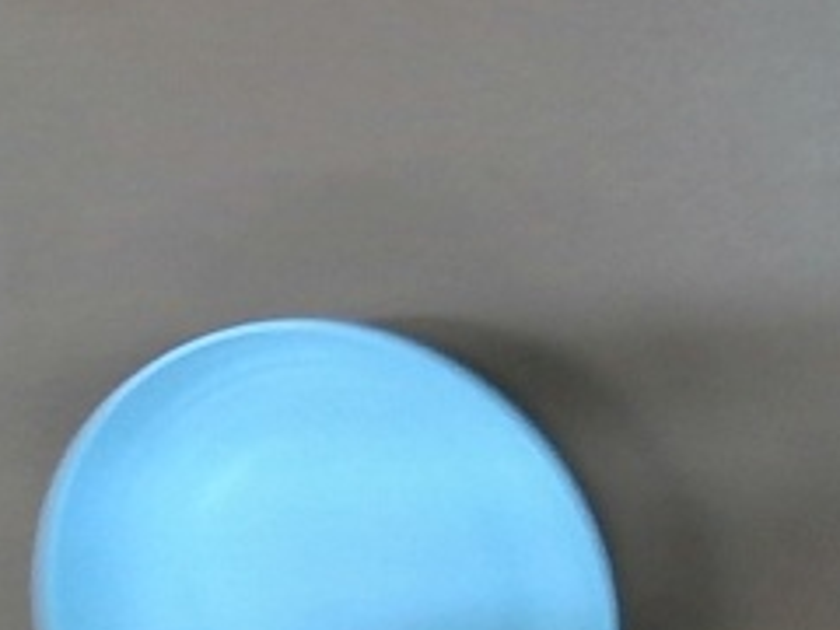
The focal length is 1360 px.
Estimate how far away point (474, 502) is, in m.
0.443
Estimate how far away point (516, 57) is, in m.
0.414
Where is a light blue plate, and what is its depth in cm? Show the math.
Location: (323, 582)
Endpoints: (36, 619), (617, 619)
Size in pixels = 617 - 36 = 581 px
Real size: about 19.7 cm
Depth = focal length * real size / size in pixels = 1360 * 19.7 / 581 = 46.1 cm
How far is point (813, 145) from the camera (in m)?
0.402
